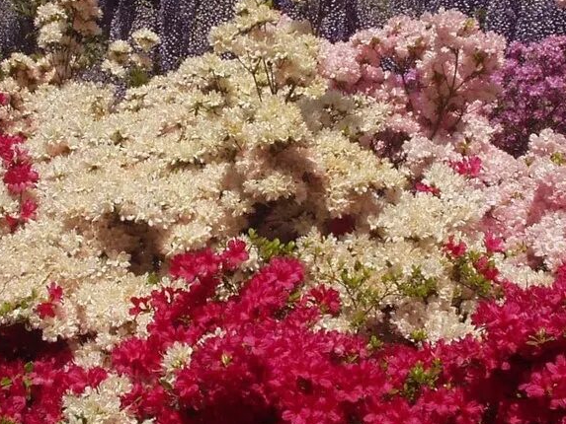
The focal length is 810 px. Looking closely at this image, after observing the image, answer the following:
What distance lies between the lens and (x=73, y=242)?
3236mm

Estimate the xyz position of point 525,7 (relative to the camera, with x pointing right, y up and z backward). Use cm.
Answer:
(201, 170, -666)

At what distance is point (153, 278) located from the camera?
309 centimetres

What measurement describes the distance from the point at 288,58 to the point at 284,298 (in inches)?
46.6

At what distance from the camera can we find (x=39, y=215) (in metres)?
3.42

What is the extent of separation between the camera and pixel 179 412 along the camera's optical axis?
2.50 metres

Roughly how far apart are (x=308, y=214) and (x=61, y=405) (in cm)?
127

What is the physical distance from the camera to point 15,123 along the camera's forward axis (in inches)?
195

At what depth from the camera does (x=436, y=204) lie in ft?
10.6

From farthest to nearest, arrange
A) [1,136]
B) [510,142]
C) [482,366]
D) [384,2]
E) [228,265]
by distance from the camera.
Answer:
[384,2] → [510,142] → [1,136] → [228,265] → [482,366]

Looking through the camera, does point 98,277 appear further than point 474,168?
No

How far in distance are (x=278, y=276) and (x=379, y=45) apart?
1.87 meters

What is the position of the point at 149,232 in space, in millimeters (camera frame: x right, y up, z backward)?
(-560, -84, -3378)

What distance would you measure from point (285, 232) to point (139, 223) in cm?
62

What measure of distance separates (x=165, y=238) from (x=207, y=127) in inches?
19.2

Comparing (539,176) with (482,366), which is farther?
(539,176)

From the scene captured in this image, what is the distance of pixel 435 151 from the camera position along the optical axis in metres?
3.89

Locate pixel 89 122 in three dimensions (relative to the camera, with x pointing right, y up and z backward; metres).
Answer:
(-1.00, 0.46, -4.12)

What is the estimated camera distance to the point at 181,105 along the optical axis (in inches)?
154

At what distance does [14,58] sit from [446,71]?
2886mm

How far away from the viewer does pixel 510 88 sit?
5.43 m

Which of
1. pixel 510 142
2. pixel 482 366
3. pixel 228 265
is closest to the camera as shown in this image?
pixel 482 366

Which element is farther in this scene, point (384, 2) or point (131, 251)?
point (384, 2)
